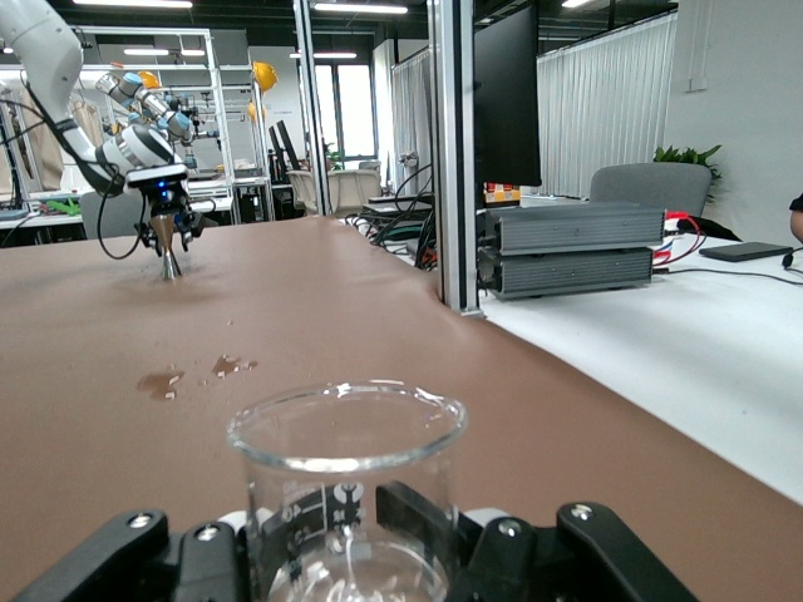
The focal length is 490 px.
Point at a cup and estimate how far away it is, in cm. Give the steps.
Location: (353, 514)
Opposite edges: (249, 491), (451, 491)
Size in the image = 451 − 249 = 202 px
True size ≈ 4.7 cm
Distance from the camera = focal length × true size / size in the image = 490 × 4.7 / 202 = 11.4 cm
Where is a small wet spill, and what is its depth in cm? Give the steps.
Location: (159, 385)
Opposite edges: (137, 385), (173, 385)
Size in the image = 173 − 137 = 36 px
True size ≈ 3.7 cm
Distance from the camera = focal length × true size / size in the image = 490 × 3.7 / 36 = 50.4 cm
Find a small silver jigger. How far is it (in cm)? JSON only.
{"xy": [159, 222], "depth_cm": 89.1}
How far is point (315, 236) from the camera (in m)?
1.309
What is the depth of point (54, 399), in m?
0.470
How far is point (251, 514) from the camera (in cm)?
10.7
